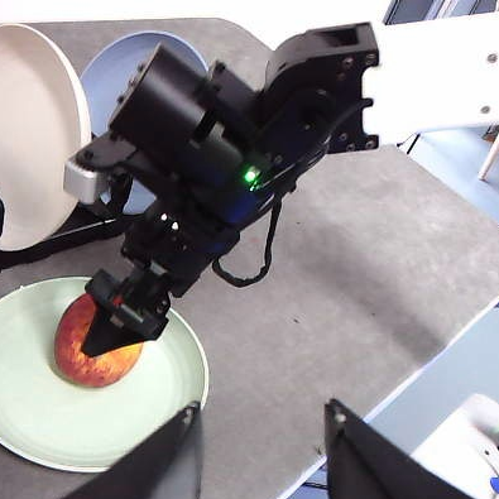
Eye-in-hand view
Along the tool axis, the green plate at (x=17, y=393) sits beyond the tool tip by 0.305 m.
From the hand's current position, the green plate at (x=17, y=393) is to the left.
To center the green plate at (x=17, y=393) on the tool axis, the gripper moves 0.201 m left and 0.160 m down.
